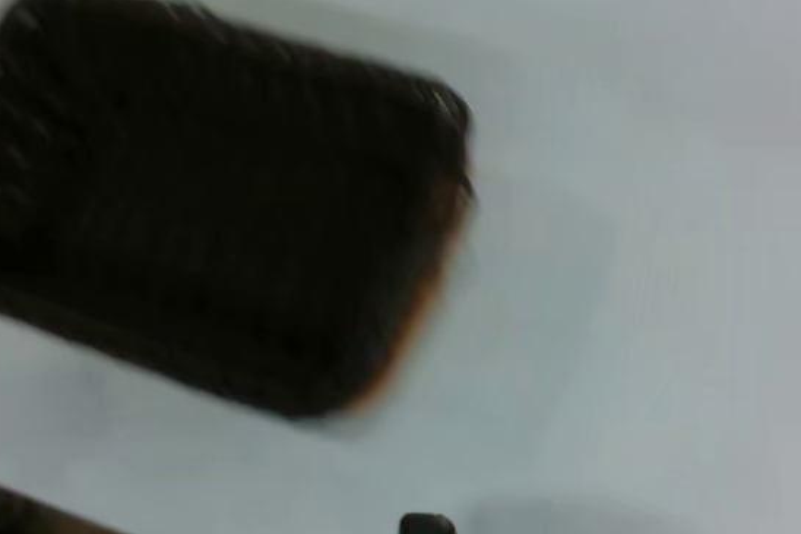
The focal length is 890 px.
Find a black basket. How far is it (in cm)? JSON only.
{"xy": [193, 195], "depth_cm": 60.6}
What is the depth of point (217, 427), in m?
0.59
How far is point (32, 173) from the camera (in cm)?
60.0
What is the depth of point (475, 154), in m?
0.60
